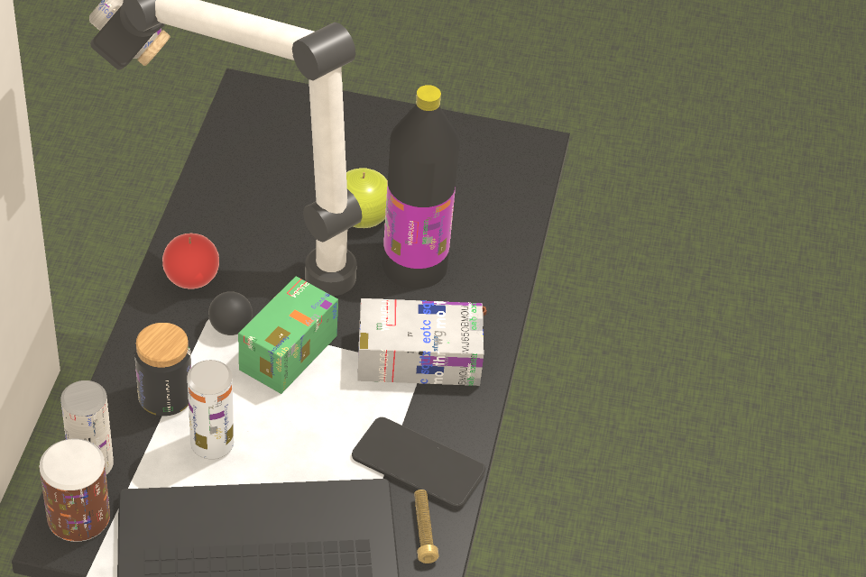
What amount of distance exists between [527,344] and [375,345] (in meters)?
1.209

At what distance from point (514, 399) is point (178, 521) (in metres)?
1.309

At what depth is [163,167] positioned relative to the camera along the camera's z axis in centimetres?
384.2

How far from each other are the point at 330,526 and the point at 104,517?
0.874 feet

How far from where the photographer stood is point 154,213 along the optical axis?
375.4 cm

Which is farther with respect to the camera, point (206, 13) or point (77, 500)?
point (206, 13)

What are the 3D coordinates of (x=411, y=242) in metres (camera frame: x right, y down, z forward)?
(-0.028, -0.059, 2.495)

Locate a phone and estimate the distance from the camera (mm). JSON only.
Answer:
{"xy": [419, 462], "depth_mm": 2352}

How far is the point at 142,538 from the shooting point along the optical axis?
2.247 m

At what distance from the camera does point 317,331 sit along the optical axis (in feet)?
7.962

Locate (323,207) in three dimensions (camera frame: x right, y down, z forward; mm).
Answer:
(-140, -103, 2441)

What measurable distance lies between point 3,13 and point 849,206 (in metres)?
1.843

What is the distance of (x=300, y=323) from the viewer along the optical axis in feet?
7.896

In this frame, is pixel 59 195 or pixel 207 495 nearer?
pixel 207 495

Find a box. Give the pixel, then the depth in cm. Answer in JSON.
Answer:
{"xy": [288, 334], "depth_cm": 239.2}

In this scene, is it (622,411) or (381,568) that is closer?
(381,568)

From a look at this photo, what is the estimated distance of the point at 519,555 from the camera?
3.263 m

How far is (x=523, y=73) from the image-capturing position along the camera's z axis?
161.48 inches

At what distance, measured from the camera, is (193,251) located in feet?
8.167
